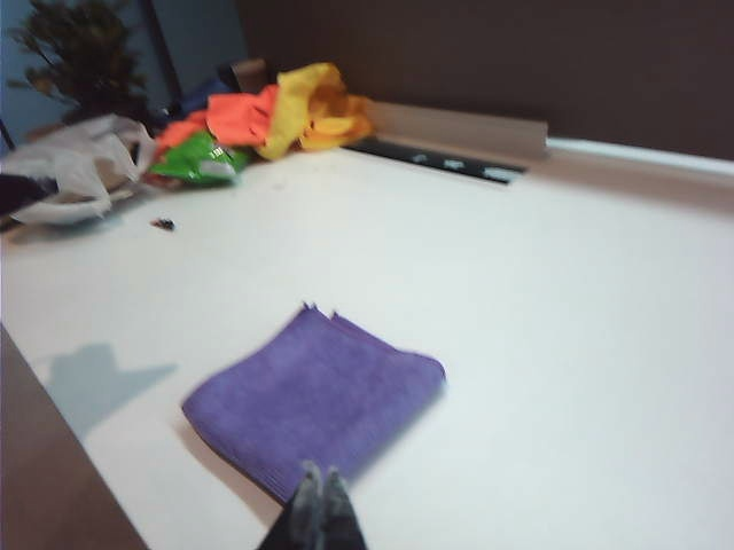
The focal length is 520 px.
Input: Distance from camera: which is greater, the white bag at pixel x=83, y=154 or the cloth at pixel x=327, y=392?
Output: the white bag
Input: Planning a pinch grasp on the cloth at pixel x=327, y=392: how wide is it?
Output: 15.3 centimetres
